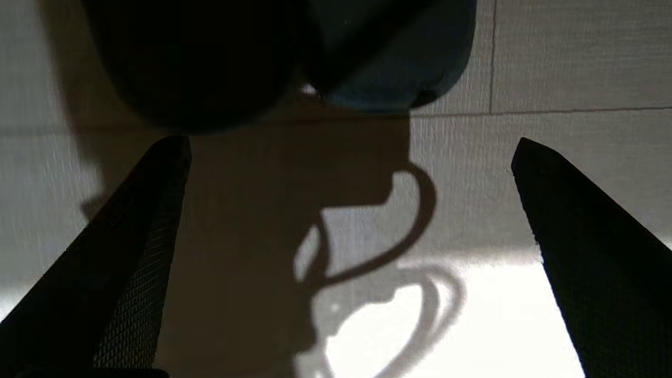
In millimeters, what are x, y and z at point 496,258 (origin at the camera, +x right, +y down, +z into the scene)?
(85, 37, 250)

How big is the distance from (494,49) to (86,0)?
0.18 m

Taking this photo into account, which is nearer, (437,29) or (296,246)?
(437,29)

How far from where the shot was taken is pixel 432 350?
257 millimetres

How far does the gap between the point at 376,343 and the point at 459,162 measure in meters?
0.10

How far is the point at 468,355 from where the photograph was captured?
26.3cm

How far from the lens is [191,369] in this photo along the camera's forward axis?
0.23 metres

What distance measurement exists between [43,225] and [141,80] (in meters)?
0.08

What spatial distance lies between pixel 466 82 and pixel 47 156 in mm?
193

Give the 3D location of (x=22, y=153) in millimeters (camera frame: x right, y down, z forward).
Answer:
(-135, -15, 192)

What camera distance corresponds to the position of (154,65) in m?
0.18

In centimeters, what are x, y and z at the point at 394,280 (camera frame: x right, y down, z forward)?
(3.0, 4.7, 24.2)

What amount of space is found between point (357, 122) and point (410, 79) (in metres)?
0.04

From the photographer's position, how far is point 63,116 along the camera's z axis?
19.1cm

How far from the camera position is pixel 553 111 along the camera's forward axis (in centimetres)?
23.5

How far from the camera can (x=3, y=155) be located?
191mm

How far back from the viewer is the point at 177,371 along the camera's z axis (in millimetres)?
232

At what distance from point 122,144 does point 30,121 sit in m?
0.04

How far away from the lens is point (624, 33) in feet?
0.76

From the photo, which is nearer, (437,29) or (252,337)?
(437,29)
